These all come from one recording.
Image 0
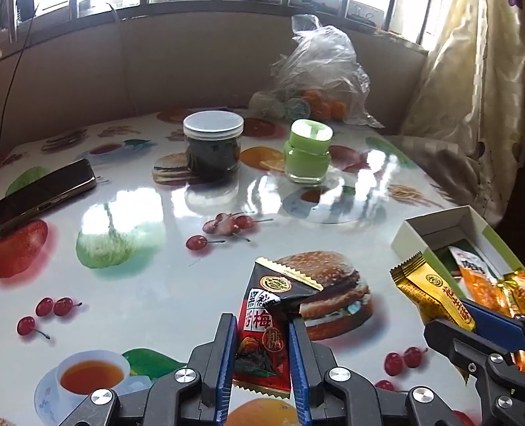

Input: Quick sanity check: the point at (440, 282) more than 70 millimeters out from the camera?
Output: yep
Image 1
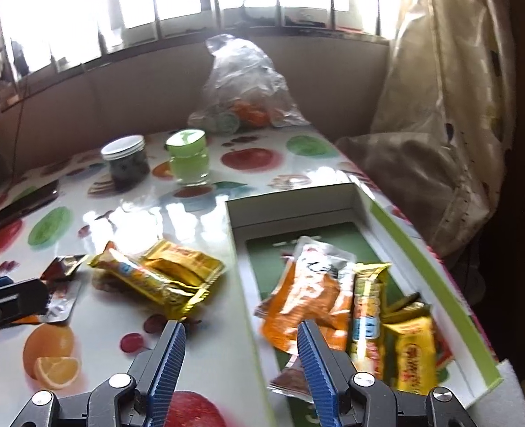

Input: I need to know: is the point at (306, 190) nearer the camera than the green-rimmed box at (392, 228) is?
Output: nope
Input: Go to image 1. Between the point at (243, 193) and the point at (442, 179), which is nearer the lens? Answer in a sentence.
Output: Between the point at (442, 179) and the point at (243, 193), the one more in the foreground is the point at (243, 193).
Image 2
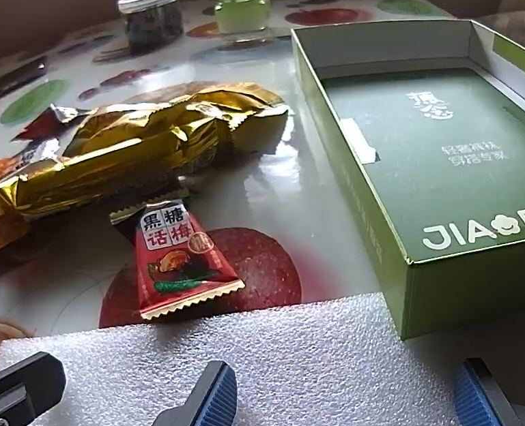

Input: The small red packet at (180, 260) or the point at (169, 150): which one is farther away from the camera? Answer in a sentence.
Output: Of the small red packet at (180, 260) and the point at (169, 150), the camera is farther from the point at (169, 150).
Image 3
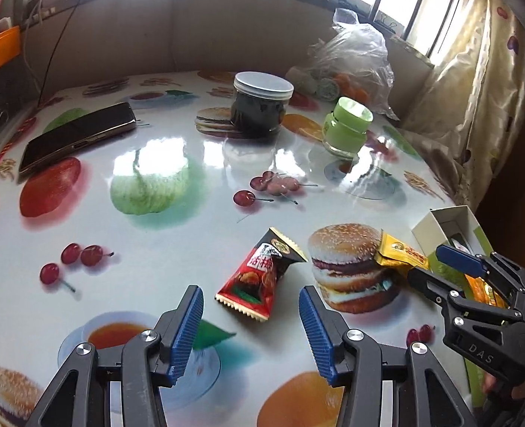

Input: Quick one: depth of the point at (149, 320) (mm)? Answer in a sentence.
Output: The camera is separated from the point at (149, 320) by 117 millimeters.
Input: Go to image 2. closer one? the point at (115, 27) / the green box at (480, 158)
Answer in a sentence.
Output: Between the point at (115, 27) and the green box at (480, 158), the one that comes first in depth is the green box at (480, 158).
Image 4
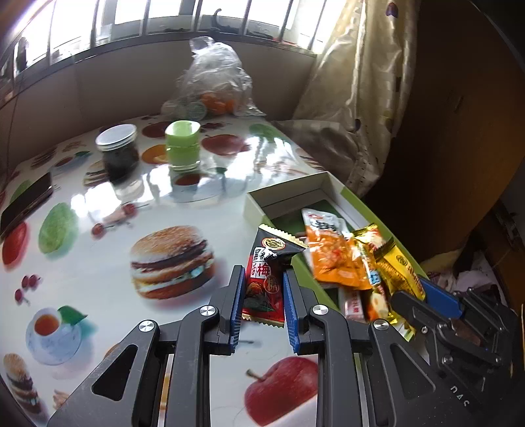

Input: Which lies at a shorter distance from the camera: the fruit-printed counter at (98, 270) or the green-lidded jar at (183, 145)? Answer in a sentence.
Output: Between the fruit-printed counter at (98, 270) and the green-lidded jar at (183, 145), the lens is nearest to the fruit-printed counter.
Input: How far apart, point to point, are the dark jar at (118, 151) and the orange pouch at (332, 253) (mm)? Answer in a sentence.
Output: The distance of the dark jar at (118, 151) from the orange pouch at (332, 253) is about 323 millimeters.
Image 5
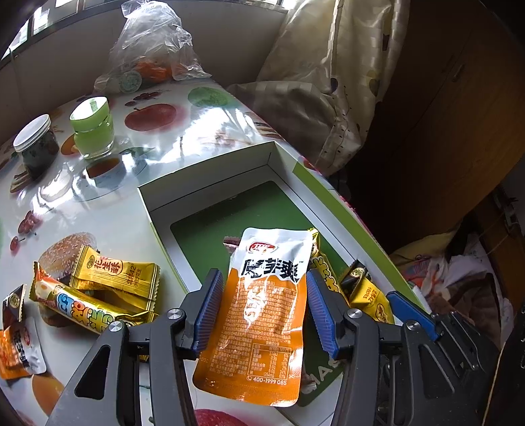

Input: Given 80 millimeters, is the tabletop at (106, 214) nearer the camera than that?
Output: nope
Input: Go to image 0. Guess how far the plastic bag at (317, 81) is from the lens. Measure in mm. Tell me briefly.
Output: The plastic bag at (317, 81) sits 435 millimeters from the camera.
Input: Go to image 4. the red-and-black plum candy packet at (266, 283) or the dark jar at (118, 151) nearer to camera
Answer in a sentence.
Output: Of the red-and-black plum candy packet at (266, 283) and the dark jar at (118, 151), the camera is closer to the red-and-black plum candy packet.
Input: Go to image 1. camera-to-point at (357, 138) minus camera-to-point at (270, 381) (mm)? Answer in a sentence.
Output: Taking the point at (270, 381) as the reference, the point at (357, 138) is farther away by 519 millimeters.
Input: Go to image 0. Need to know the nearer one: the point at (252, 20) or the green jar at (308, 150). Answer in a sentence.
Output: Checking the point at (252, 20) against the green jar at (308, 150), the one with less depth is the green jar at (308, 150).
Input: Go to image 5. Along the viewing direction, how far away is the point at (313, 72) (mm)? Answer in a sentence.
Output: From the look of it, the point at (313, 72) is 500 millimeters from the camera.
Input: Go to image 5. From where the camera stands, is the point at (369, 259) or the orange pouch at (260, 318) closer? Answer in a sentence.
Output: Of the point at (369, 259) and the orange pouch at (260, 318), the one in front from the camera's view is the orange pouch at (260, 318).
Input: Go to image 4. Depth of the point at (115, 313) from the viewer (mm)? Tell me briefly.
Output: The point at (115, 313) is at a depth of 142 millimeters.
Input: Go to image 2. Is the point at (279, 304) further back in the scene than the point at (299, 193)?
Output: nope
